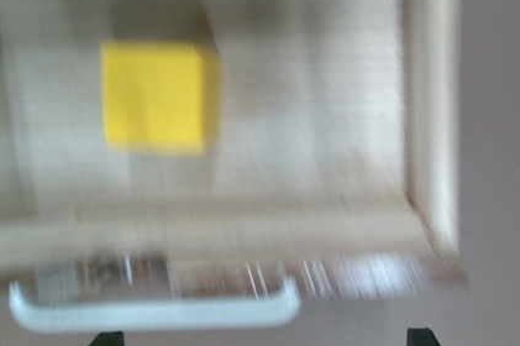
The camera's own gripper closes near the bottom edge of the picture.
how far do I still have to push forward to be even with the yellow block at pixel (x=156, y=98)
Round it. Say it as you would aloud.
Seven centimetres
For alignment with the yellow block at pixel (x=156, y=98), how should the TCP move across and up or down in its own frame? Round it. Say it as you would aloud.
Six centimetres left, eight centimetres up
